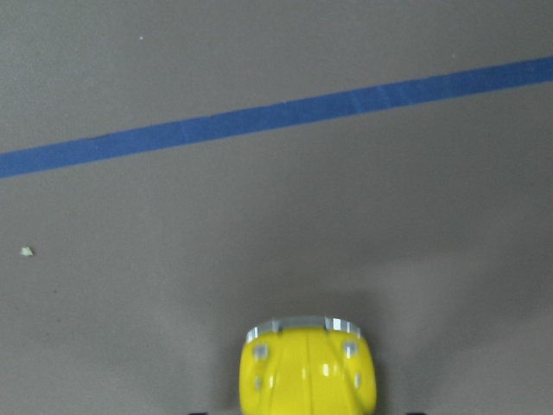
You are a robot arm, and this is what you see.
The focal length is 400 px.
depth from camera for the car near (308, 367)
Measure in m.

0.135m.

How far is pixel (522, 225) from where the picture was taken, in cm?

16.5cm.

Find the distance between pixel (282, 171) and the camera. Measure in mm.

168mm.

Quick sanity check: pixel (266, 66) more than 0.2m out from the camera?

No.

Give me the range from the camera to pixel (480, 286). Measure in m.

0.165m.

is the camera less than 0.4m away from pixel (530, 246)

Yes.

